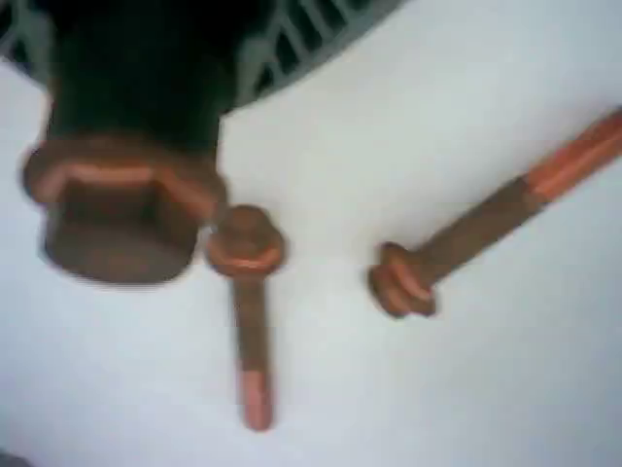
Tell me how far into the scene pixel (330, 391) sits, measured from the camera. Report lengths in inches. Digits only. 7.8
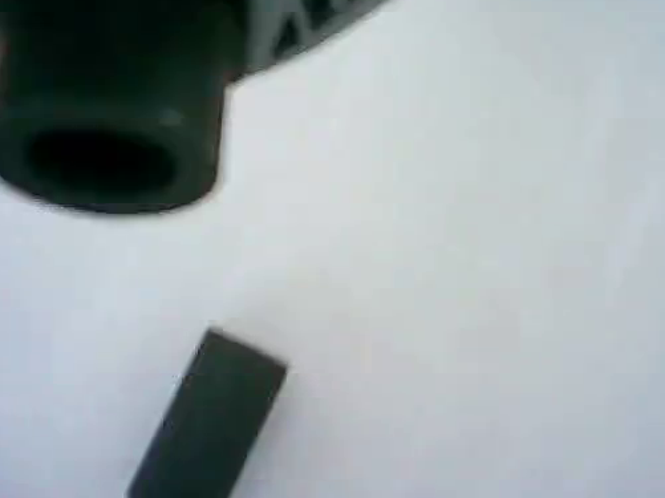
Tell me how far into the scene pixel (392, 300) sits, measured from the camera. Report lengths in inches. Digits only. 11.4
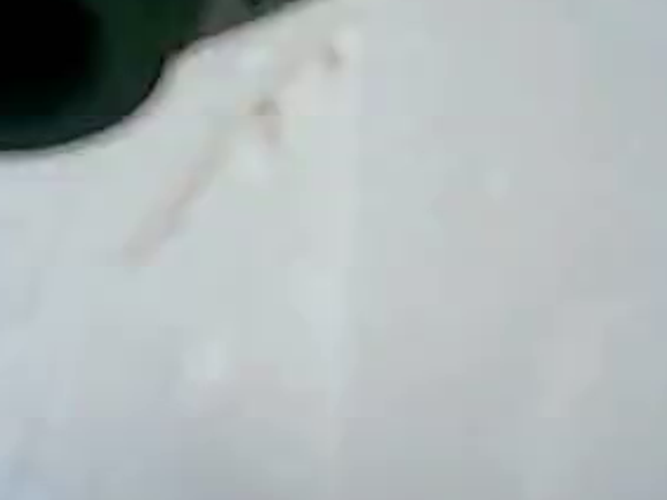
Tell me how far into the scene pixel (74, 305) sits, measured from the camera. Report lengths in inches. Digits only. 7.9
